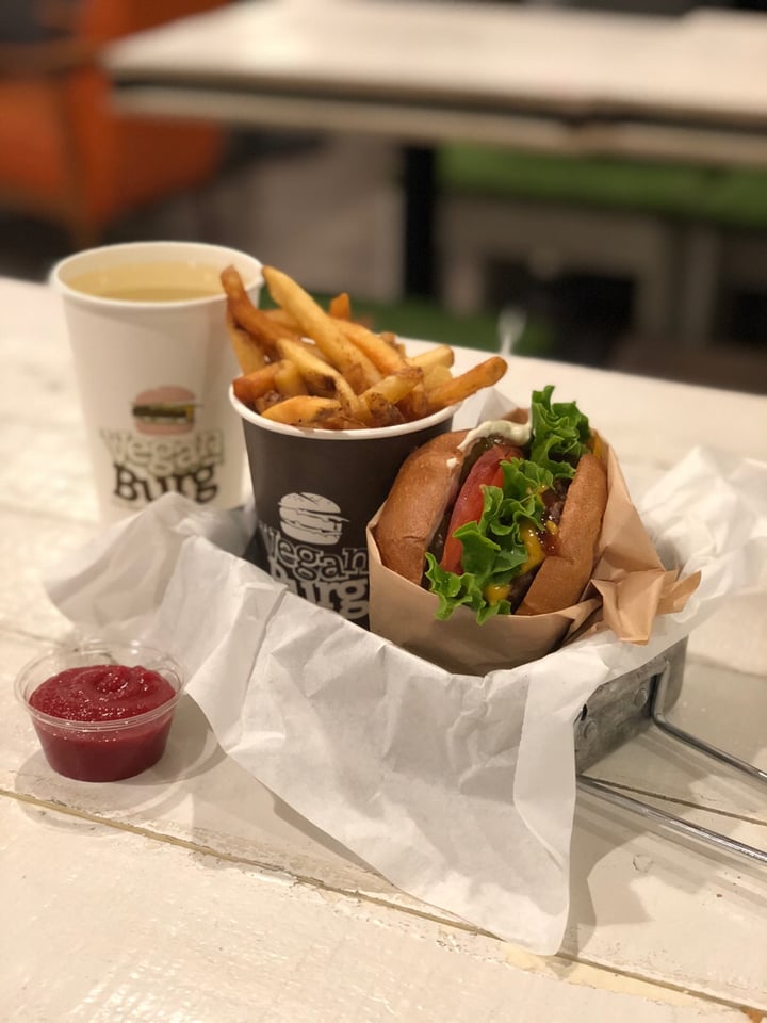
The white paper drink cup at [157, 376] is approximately 0.074 m in width.
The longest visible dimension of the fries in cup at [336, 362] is 0.114 m.
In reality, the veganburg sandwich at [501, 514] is 0.095 m wide.
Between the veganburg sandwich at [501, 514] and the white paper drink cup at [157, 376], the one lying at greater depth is the white paper drink cup.
